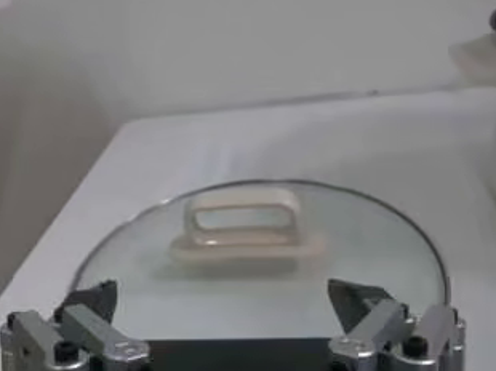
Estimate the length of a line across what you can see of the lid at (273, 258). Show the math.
True size ≈ 28.6 cm
Edges: (85, 263), (436, 255)
Size in the image = √((436 - 85)² + (263 - 255)²) = 351 px
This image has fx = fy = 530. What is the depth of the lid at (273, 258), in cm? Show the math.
Distance = focal length × true size / size in the image = 530 × 28.6 / 351 = 43.2 cm
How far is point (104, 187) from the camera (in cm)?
60.2
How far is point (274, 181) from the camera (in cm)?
54.3
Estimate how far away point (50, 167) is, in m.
0.86
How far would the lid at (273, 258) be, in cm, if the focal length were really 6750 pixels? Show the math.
Distance = focal length × true size / size in the image = 6750 × 28.6 / 351 = 550.0 cm
